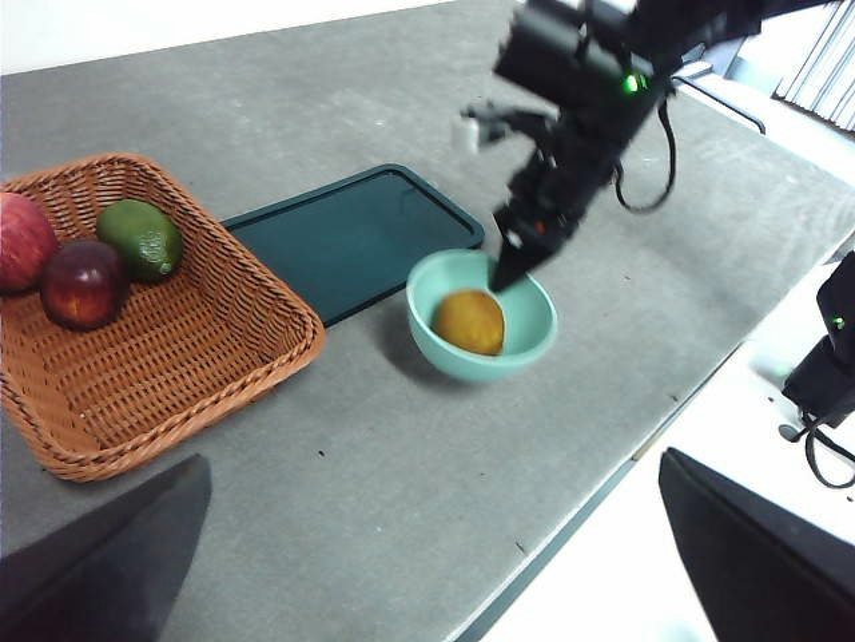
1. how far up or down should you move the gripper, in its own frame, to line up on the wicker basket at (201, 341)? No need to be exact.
11 centimeters down
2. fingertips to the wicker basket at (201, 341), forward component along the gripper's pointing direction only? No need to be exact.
35 centimeters
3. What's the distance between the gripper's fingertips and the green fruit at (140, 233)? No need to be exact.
44 centimeters
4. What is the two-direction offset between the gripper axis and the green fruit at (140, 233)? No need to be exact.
24 centimeters left, 3 centimeters down
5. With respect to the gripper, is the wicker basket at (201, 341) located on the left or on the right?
left
